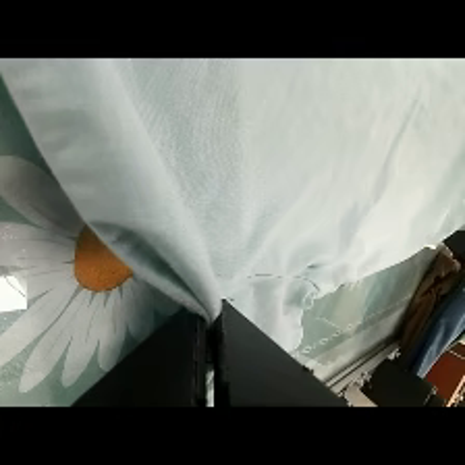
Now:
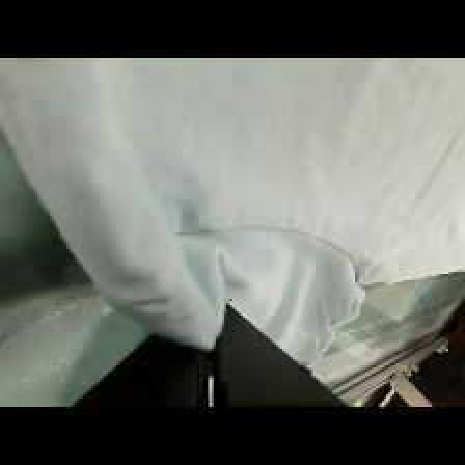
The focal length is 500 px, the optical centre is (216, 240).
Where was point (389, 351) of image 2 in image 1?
[339, 366]
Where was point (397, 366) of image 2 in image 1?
[349, 378]
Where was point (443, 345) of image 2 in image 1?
[394, 351]
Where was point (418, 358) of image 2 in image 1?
[369, 367]
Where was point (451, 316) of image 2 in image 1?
[398, 322]
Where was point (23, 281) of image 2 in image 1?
out of view
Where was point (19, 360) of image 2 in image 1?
out of view
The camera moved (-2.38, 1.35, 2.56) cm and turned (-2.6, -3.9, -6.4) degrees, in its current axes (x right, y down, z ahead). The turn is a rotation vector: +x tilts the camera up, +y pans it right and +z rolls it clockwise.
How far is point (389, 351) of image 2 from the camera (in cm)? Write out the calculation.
Match in image 1: (339, 366)
Lens distortion: small
With the camera's turn undone = (339, 366) rotated by (2.6, 3.9, 6.4) degrees = (360, 359)
Disparity in x = 360 - 389 = -29 px
Pixels from centre = 360 - 216 = 144 px
Depth = (focal length · move right - pixels from centre · move ahead) / disparity = (500 · (-2.38) - 144 · 2.56) / (-29) = (-1190 - 368.64) / (-29) = -1558.64 / (-29) = 53.7 cm
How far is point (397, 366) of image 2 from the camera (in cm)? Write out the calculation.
Match in image 1: (349, 378)
Lens distortion: small
With the camera's turn undone = (349, 378) rotated by (2.6, 3.9, 6.4) degrees = (369, 372)
Disparity in x = 369 - 397 = -28 px
Pixels from centre = 369 - 216 = 153 px
Depth = (focal length · move right - pixels from centre · move ahead) / disparity = (500 · (-2.38) - 153 · 2.56) / (-28) = (-1190 - 391.68) / (-28) = -1581.68 / (-28) = 56.5 cm
